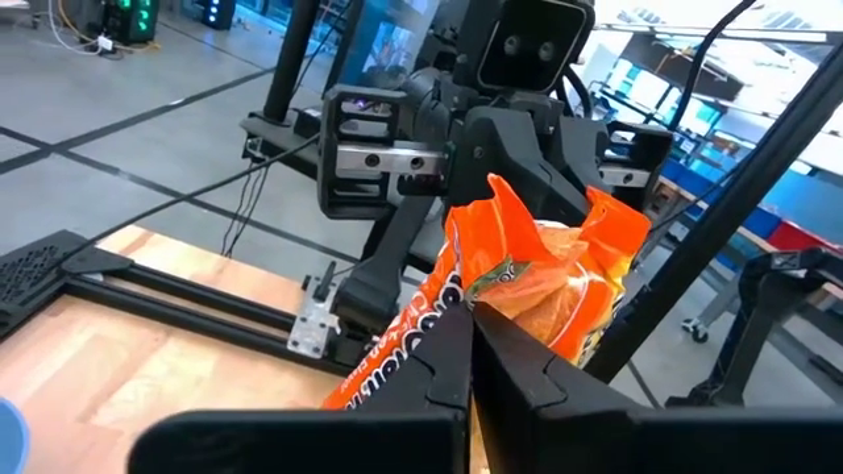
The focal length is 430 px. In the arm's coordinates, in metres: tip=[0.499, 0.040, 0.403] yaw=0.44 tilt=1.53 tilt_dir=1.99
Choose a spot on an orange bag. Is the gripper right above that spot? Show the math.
Orange bag: pixel (528, 285)
Going straight down, the gripper lands at: (464, 315)
Offset right in the image ≈ 0.010 m
Offset up in the image ≈ -0.002 m
Image right, in the arm's axes = (cos(yaw), sin(yaw)) = (cos(0.44), sin(0.44)) = (0.905, 0.426)
Image up, in the arm's axes = (-sin(yaw), cos(yaw)) = (-0.426, 0.905)
Move = offset right × image right + offset up × image up = 0.010 × (0.905, 0.426) + (-0.002) × (-0.426, 0.905) = (0.010, 0.002) m
Goal = tip + move = (0.499, 0.040) + (0.010, 0.002) = (0.509, 0.042) m
Length of the move = √(0.010² + 0.002²) = 0.010 m
Lined up (within 0.02 m)? 0.010 < 0.02, so yes
